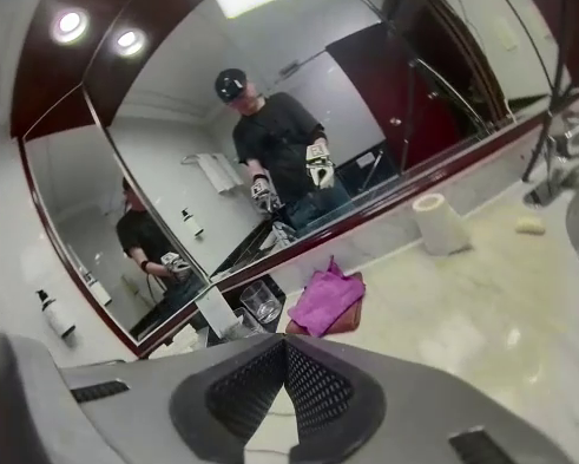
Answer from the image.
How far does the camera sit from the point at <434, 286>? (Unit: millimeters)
247 millimeters
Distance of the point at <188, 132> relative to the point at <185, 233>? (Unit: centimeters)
108.0 centimeters
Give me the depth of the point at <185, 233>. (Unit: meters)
0.920 meters
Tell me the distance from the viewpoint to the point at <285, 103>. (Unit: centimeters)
86.1 centimeters
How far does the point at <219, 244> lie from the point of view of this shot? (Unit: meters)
1.120 meters
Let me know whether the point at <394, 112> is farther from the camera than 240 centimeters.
No
